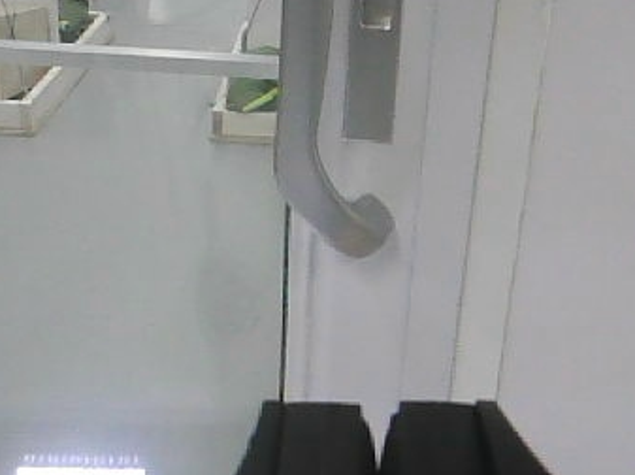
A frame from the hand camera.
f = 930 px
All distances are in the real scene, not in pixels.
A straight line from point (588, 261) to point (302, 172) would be one hundred ninety-eight millimetres long.
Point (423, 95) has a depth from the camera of five hundred eleven millimetres.
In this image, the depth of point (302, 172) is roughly four hundred seventy-four millimetres.
